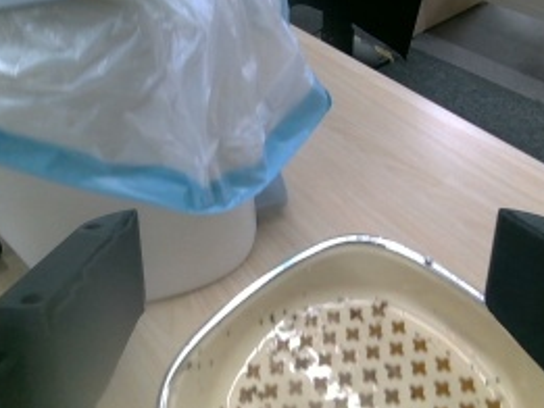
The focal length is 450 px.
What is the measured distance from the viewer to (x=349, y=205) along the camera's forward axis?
414 millimetres

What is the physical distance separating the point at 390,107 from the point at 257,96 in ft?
0.957

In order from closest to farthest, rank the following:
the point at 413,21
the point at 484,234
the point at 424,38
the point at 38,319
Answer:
the point at 38,319
the point at 484,234
the point at 413,21
the point at 424,38

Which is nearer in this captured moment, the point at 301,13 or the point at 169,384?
the point at 169,384

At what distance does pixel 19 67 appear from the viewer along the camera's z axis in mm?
186

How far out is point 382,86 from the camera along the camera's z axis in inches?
21.21

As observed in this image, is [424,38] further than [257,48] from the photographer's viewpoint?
Yes

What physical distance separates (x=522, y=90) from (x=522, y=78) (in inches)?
3.32

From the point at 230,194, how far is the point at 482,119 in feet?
4.731

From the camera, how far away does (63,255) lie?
77 millimetres

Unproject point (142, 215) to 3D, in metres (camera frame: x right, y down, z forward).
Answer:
(-0.081, 0.007, 0.283)

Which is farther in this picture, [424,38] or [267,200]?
[424,38]

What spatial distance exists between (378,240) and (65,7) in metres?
0.171

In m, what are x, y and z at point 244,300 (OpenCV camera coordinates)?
(-0.012, 0.044, 0.207)

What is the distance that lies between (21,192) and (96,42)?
107 millimetres

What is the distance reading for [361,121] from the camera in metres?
0.495

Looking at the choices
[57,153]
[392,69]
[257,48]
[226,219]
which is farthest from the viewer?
[392,69]

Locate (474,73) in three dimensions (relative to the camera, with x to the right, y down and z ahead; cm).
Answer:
(74.9, -48.3, 166.9)

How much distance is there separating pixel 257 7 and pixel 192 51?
63mm

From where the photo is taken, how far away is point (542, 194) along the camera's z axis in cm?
40.0

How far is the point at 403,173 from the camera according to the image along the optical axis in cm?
43.4

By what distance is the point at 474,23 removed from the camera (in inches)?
75.91

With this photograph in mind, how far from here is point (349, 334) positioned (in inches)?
8.55
